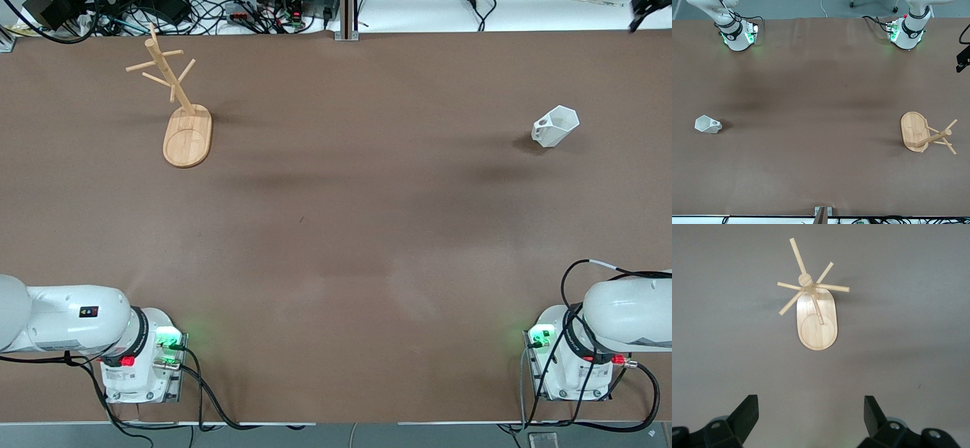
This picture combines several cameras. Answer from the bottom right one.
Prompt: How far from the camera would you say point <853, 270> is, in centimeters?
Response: 60.8 centimeters

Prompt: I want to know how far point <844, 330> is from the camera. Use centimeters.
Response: 63.2 centimeters

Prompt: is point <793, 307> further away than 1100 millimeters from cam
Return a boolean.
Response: False

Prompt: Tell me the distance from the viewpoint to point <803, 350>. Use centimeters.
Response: 64.1 centimeters

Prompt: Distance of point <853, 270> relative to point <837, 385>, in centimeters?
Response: 40.6 centimeters

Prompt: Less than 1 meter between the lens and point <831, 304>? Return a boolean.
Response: True

